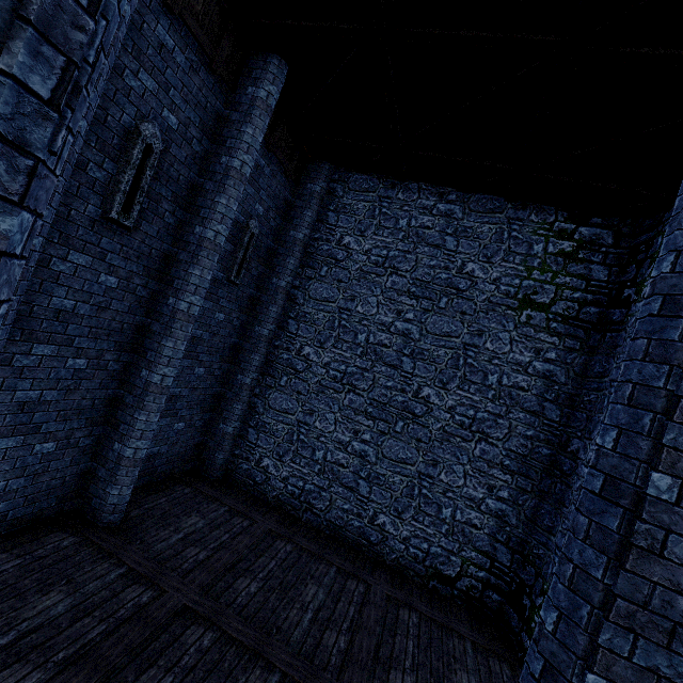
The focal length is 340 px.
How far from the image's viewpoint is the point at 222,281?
8.54 metres

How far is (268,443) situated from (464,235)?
7.93m

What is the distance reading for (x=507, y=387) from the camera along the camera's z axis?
8.41m

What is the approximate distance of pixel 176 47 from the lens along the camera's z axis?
5.64 metres

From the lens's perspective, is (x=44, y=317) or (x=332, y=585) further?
(x=332, y=585)

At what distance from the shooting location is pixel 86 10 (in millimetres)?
1243

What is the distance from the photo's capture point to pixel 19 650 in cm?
410

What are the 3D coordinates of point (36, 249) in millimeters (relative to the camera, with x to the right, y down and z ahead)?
(-3652, -1107, 4094)

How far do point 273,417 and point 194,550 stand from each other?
3784 millimetres

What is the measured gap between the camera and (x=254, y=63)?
22.6 ft

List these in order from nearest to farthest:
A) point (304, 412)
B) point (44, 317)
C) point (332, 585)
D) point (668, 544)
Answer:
point (668, 544), point (44, 317), point (332, 585), point (304, 412)

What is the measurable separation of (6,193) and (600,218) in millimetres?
10622

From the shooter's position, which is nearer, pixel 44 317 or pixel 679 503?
pixel 679 503

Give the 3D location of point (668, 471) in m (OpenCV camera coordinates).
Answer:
(2.35, 0.93, 2.46)

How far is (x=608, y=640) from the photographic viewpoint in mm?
2424

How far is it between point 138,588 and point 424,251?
932 cm

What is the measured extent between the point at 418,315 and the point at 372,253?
2226 millimetres

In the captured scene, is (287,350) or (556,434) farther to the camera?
(287,350)

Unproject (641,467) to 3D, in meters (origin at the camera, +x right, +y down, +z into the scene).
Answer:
(2.22, 0.94, 2.53)

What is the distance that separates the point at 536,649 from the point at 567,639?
0.32 metres

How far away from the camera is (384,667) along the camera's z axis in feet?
18.5

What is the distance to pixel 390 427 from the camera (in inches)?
355

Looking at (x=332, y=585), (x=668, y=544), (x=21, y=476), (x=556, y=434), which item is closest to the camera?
(x=668, y=544)
